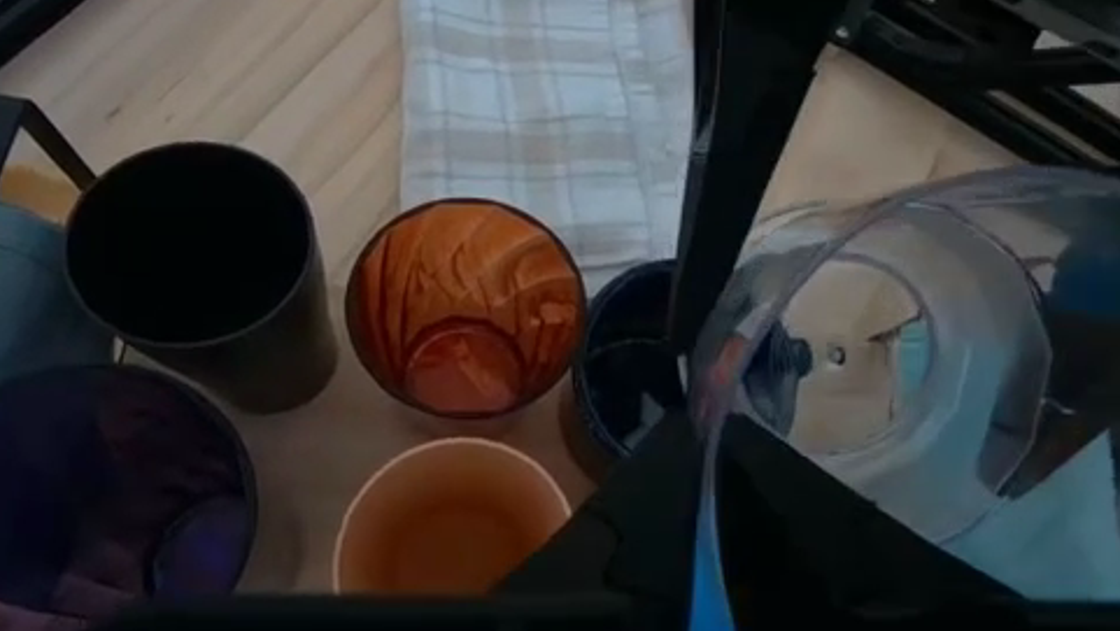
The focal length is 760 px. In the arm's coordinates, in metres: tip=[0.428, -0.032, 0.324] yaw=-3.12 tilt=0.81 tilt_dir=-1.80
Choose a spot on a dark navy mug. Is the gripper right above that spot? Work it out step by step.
Dark navy mug: pixel (622, 378)
Where the gripper would land: (506, 611)
Offset right in the picture ≈ 0.035 m
Offset up in the picture ≈ 0.093 m
Picture right, in the arm's axes = (cos(yaw), sin(yaw)) = (cos(-3.12), sin(-3.12)) = (-1.000, -0.022)
Picture up, in the arm's axes = (-sin(yaw), cos(yaw)) = (0.022, -1.000)
Move = offset right * picture right + offset up * picture up = 0.035 * (-1.000, -0.022) + 0.093 * (0.022, -1.000) = (-0.033, -0.094) m
New position = tip + move = (0.428, -0.032) + (-0.033, -0.094) = (0.395, -0.126) m
Length of the move = sqrt((-0.033)^2 + (-0.094)^2) = 0.100 m
Lined up (within 0.02 m)? 0.100 >= 0.02, so no
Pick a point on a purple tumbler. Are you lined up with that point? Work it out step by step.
Purple tumbler: pixel (59, 518)
Where the gripper would land: (506, 611)
Offset right in the picture ≈ -0.165 m
Offset up in the picture ≈ 0.018 m
Picture right, in the arm's axes = (cos(yaw), sin(yaw)) = (cos(-3.12), sin(-3.12)) = (-1.000, -0.022)
Picture up, in the arm's axes = (-sin(yaw), cos(yaw)) = (0.022, -1.000)
Move = offset right * picture right + offset up * picture up = -0.165 * (-1.000, -0.022) + 0.018 * (0.022, -1.000) = (0.165, -0.014) m
New position = tip + move = (0.428, -0.032) + (0.165, -0.014) = (0.593, -0.046) m
Length of the move = sqrt(0.165^2 + (-0.014)^2) = 0.166 m
Lined up (within 0.02 m)? 0.166 >= 0.02, so no
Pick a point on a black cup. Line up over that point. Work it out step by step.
Black cup: pixel (199, 261)
Where the gripper would land: (506, 611)
Offset right in the picture ≈ -0.143 m
Offset up in the picture ≈ 0.117 m
Picture right, in the arm's axes = (cos(yaw), sin(yaw)) = (cos(-3.12), sin(-3.12)) = (-1.000, -0.022)
Picture up, in the arm's axes = (-sin(yaw), cos(yaw)) = (0.022, -1.000)
Move = offset right * picture right + offset up * picture up = -0.143 * (-1.000, -0.022) + 0.117 * (0.022, -1.000) = (0.146, -0.114) m
New position = tip + move = (0.428, -0.032) + (0.146, -0.114) = (0.574, -0.146) m
Length of the move = sqrt(0.146^2 + (-0.114)^2) = 0.185 m
Lined up before moving (within 0.02 m)? 0.185 >= 0.02, so no
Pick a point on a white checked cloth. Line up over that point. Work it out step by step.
White checked cloth: pixel (534, 98)
Where the gripper would land: (506, 611)
Offset right in the picture ≈ -0.010 m (measured parallel to the ground, though from here the point appears right of the landing spot)
Offset up in the picture ≈ 0.305 m
Picture right, in the arm's axes = (cos(yaw), sin(yaw)) = (cos(-3.12), sin(-3.12)) = (-1.000, -0.022)
Picture up, in the arm's axes = (-sin(yaw), cos(yaw)) = (0.022, -1.000)
Move = offset right * picture right + offset up * picture up = -0.010 * (-1.000, -0.022) + 0.305 * (0.022, -1.000) = (0.017, -0.305) m
New position = tip + move = (0.428, -0.032) + (0.017, -0.305) = (0.445, -0.337) m
Length of the move = sqrt(0.017^2 + (-0.305)^2) = 0.305 m
Lined up before moving (within 0.02 m)? 0.305 >= 0.02, so no
